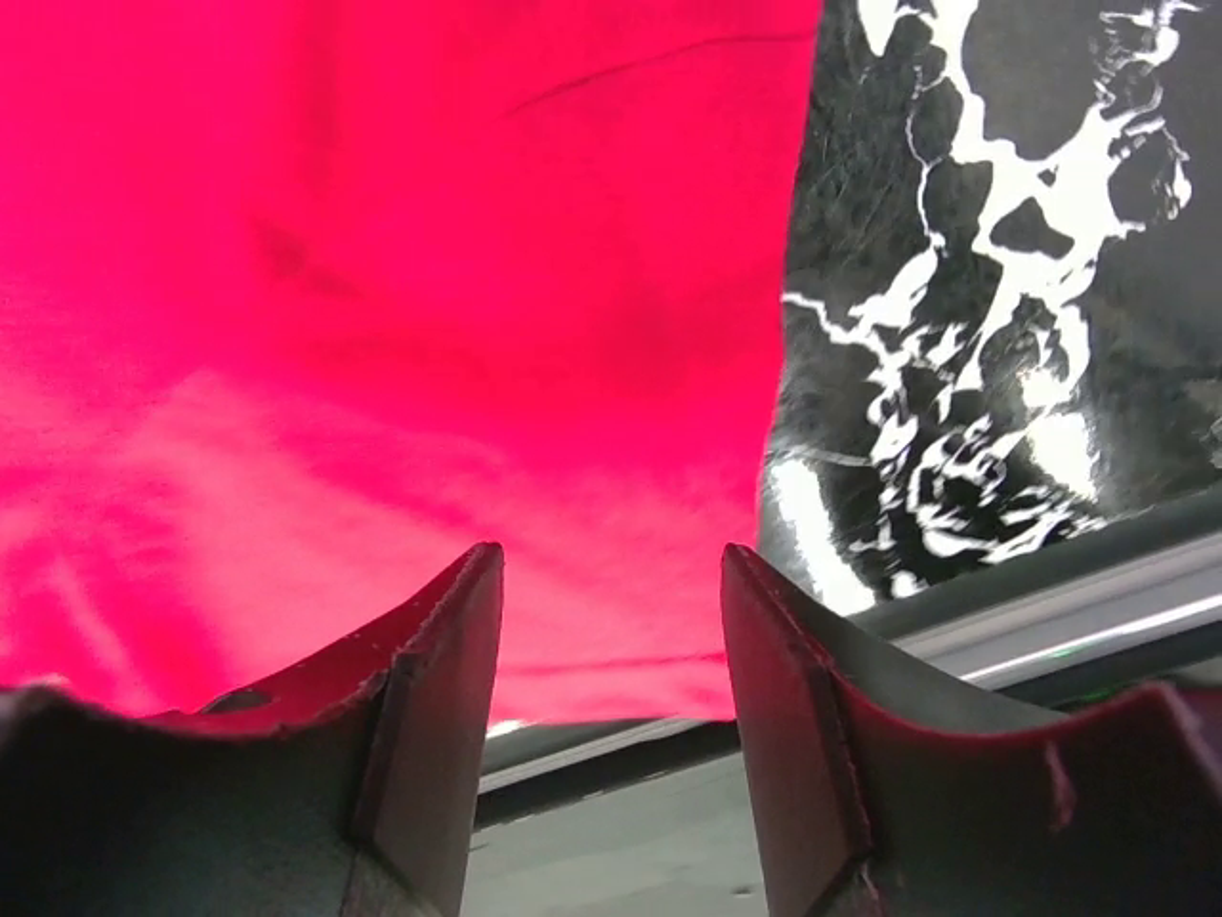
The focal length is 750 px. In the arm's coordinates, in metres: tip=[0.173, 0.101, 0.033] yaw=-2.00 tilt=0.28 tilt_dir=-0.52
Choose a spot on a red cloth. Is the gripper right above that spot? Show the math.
Red cloth: at (379, 285)
Spot straight below the gripper: (607, 483)
Error right in the picture ≈ -0.043 m
Error up in the picture ≈ 0.048 m
Picture right, in the arm's axes = (cos(yaw), sin(yaw)) = (cos(-2.00), sin(-2.00)) = (-0.416, -0.909)
Picture up, in the arm's axes = (-sin(yaw), cos(yaw)) = (0.909, -0.416)
Move = error right × picture right + error up × picture up = -0.043 × (-0.416, -0.909) + 0.048 × (0.909, -0.416) = (0.062, 0.019) m
Goal = tip + move = (0.173, 0.101) + (0.062, 0.019) = (0.235, 0.120) m
Length of the move = √(0.062² + 0.019²) = 0.065 m
Lined up (within 0.02 m)? 0.065 ≥ 0.02, so no
